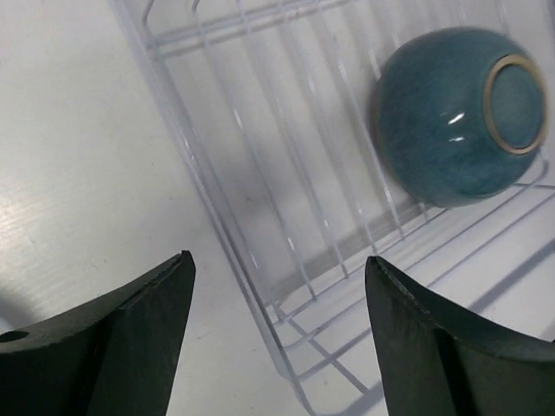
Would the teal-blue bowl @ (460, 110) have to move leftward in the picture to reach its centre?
yes

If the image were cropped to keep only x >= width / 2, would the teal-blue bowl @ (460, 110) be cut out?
no

